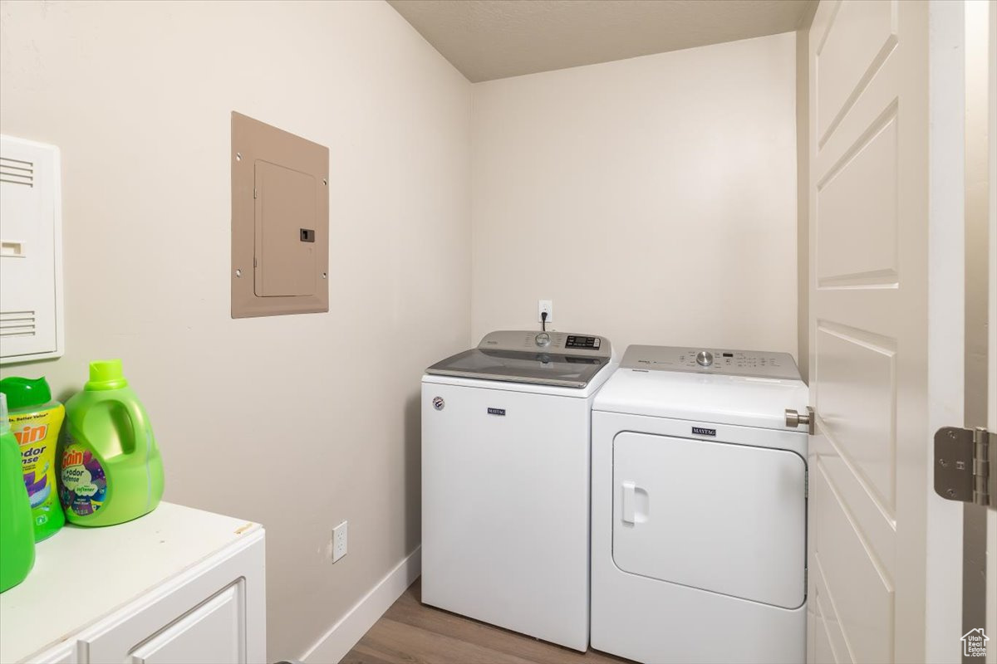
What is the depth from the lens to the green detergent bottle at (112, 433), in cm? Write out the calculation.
Edges: (112, 359), (112, 526)
True size across the line of sight ≈ 28.5 cm
Size in pixels = 526 - 359 = 167 px
Focal length ≈ 480 px
Distance from the camera = focal length · true size / size in pixels = 480 · 28.5 / 167 = 81.9 cm
